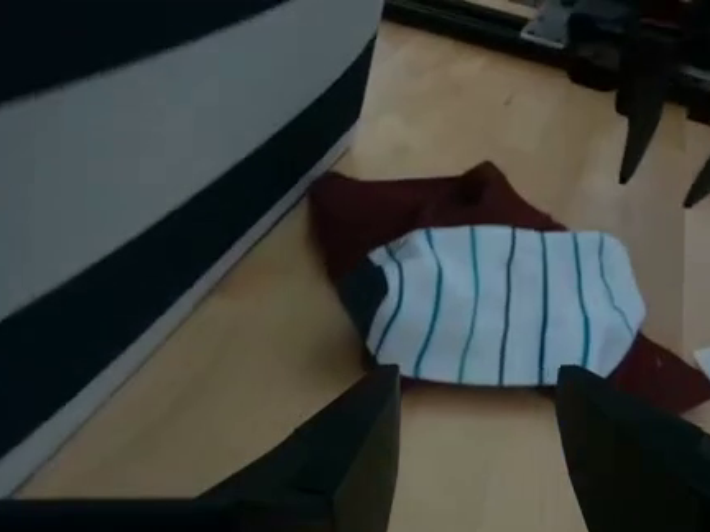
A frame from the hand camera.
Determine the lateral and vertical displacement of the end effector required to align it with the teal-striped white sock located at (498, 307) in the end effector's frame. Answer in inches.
It's 0.8 in right and 1.3 in down in the gripper's frame.
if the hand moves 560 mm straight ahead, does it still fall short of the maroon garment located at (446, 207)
No
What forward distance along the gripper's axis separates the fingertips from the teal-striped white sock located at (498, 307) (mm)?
About 138 mm, forward only.
